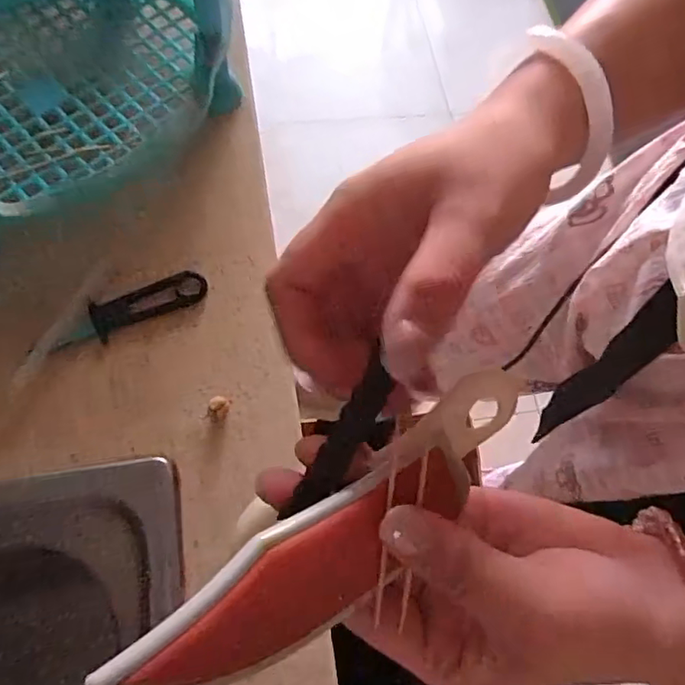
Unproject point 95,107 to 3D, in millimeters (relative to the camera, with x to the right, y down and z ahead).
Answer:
(-176, -168, 401)

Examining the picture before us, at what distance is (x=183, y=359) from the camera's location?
0.349 meters

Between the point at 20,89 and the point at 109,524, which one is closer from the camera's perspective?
the point at 109,524

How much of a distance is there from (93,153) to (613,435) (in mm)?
418

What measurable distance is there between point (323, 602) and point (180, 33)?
44.3 cm

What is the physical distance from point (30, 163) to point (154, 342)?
15.1cm

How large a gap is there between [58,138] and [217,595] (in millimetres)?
353

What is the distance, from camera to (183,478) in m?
0.314

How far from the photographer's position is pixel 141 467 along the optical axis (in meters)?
0.314

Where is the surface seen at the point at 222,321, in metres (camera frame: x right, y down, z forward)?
(-0.077, -0.014, 0.363)

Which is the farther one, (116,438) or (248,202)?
(248,202)

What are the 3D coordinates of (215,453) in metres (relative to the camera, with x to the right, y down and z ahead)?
(-0.074, 0.065, 0.326)

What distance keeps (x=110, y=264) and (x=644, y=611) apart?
1.085ft

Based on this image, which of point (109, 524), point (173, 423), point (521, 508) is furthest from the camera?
point (173, 423)

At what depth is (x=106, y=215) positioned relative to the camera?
0.360 metres

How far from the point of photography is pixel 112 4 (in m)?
0.436

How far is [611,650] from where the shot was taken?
170 millimetres

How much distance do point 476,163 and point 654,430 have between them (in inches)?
10.77

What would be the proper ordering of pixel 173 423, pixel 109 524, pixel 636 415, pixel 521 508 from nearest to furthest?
pixel 521 508 → pixel 109 524 → pixel 173 423 → pixel 636 415

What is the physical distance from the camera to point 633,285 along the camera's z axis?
36.8cm

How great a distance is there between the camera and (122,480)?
309 millimetres

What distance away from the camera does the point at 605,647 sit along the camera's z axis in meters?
0.169
